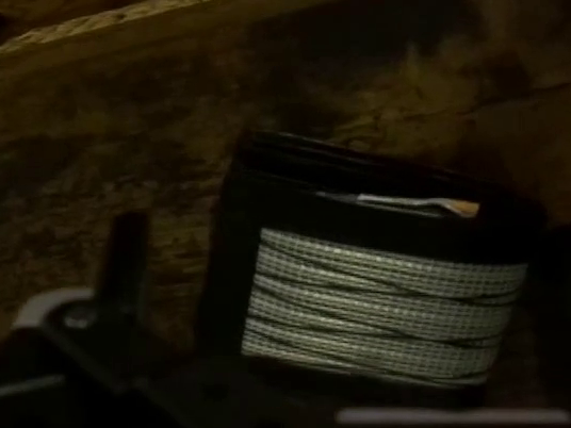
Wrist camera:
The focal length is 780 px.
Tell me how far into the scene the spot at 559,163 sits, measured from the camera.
297 mm
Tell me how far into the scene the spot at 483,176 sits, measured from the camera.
297 mm
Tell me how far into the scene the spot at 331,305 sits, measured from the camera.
266 mm
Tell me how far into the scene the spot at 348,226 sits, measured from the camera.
258 mm
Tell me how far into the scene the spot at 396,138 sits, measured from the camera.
291 mm
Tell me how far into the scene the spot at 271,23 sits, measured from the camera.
276 mm
